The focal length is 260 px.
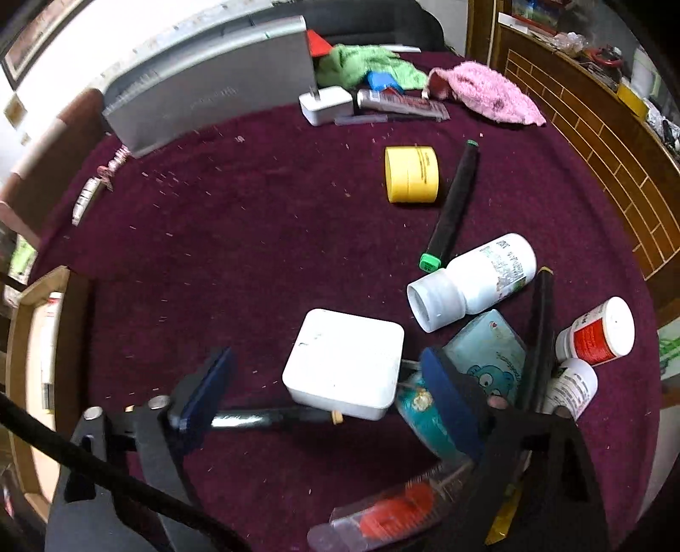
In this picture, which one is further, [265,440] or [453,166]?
[453,166]

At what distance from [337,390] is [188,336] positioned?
0.366 feet

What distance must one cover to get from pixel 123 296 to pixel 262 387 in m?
0.15

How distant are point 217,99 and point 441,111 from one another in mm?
255

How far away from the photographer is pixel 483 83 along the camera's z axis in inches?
7.82

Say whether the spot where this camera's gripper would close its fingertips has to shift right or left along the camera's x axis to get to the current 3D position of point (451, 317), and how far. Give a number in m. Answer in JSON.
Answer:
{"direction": "right", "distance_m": 0.062}

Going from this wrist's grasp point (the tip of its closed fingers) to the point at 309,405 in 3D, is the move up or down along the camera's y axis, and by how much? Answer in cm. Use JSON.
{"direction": "down", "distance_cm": 2.6}

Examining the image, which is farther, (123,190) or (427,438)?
(123,190)

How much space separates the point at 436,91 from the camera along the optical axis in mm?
225

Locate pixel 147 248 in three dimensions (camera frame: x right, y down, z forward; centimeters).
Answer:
(-16.3, -2.9, 19.7)

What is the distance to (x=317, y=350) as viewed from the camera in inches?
4.43

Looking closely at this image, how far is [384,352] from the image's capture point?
11.1cm

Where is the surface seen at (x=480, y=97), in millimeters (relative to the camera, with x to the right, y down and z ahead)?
(166, -197, 194)

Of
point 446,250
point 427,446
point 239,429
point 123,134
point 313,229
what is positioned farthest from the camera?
point 123,134

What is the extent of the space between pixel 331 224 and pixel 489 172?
0.15 meters

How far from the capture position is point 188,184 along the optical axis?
22.4cm

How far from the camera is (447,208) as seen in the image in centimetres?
16.0

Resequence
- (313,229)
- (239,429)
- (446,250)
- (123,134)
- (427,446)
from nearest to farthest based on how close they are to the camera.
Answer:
(427,446) < (239,429) < (446,250) < (313,229) < (123,134)

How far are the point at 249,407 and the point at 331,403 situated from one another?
0.181ft

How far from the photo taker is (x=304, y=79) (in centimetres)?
23.2

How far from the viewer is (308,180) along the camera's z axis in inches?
7.89

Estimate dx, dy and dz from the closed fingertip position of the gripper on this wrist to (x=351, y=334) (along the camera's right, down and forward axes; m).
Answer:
(0.010, -0.011, -0.011)

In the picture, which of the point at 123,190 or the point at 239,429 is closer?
the point at 239,429

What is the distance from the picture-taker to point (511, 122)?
200mm

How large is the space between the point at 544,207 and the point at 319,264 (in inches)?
7.86

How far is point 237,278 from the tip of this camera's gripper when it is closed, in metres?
0.08

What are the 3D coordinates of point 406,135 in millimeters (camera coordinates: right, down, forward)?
(75, -137, 214)
